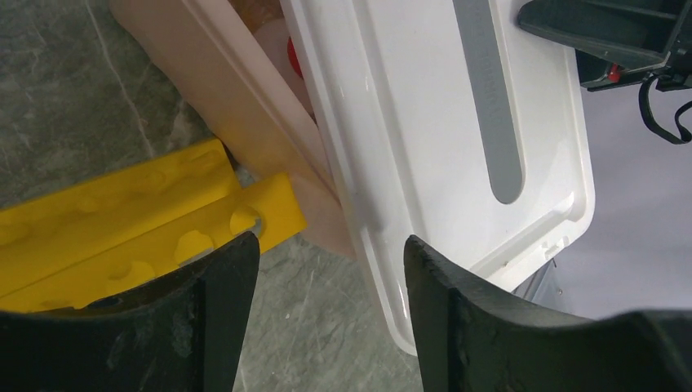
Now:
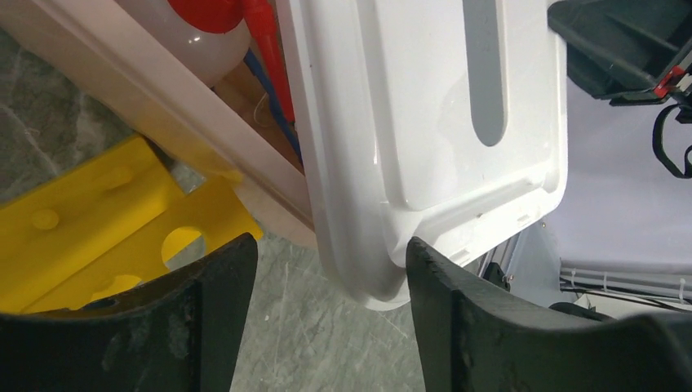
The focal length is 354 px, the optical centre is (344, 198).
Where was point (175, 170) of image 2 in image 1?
[238, 171]
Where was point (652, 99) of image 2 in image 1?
moved
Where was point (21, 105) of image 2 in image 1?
[141, 102]
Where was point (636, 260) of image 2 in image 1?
hidden
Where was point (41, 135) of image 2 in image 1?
[148, 126]
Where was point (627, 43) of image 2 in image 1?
moved
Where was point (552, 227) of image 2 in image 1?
[569, 293]
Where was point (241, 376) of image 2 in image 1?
[257, 364]
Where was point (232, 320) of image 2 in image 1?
on the gripper
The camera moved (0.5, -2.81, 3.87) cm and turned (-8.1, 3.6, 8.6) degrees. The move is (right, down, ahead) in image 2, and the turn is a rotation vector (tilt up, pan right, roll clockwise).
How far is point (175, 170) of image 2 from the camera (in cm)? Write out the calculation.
Same point in image 1: (238, 171)
Lens distortion: small
Corrected for the turn = (238, 171) rotated by (8.1, -3.6, -8.6) degrees = (204, 138)
Shift in y = 138 - 170 = -32 px
Pixels from centre = 138 - 198 = -60 px
Depth = (focal length * move down - pixels from centre * move ahead) / shift = (354 * (-2.81) - (-60) * 3.87) / (-32) = (-994.74 - (-232.2)) / (-32) = -762.54 / (-32) = 23.8 cm
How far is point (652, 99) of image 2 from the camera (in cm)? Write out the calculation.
Same point in image 1: it moved, so can't triangulate
Estimated depth: about 23.4 cm
